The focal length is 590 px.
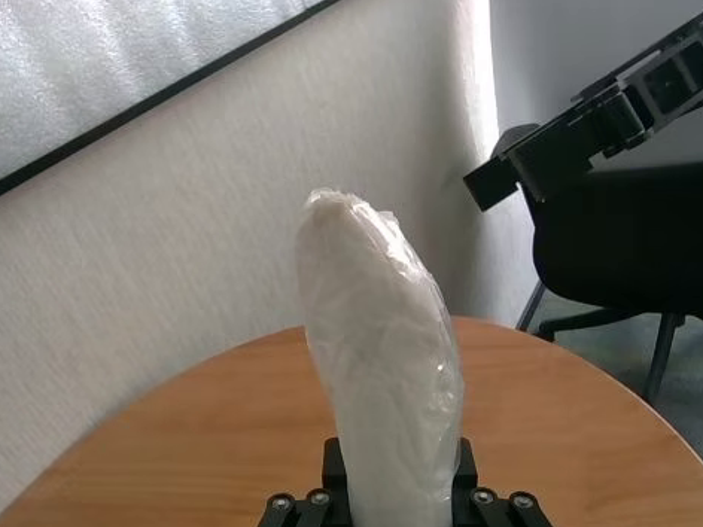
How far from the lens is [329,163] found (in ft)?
2.990

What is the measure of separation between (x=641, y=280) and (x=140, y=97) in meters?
0.866

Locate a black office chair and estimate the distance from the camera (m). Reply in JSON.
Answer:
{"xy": [696, 234], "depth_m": 0.972}

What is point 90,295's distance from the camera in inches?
23.36

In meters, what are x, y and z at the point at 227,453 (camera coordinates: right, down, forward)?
(-0.107, 0.163, 0.496)

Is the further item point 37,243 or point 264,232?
point 264,232

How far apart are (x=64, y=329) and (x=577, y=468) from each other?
0.478 m

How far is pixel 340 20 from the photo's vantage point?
36.01 inches

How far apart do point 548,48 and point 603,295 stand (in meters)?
0.542

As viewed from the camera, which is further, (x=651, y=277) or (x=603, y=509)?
(x=651, y=277)

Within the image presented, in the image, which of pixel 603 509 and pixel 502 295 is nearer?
pixel 603 509

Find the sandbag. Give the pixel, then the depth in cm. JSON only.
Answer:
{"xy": [383, 377], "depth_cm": 14.9}

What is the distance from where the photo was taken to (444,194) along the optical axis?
123.4cm

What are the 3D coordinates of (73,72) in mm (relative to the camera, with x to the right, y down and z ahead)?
(-258, -177, 552)

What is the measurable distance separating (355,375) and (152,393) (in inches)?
20.17

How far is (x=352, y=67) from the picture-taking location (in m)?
0.944

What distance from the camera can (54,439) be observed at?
22.25 inches

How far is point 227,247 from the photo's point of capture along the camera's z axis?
2.440 feet

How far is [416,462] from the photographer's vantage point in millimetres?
143
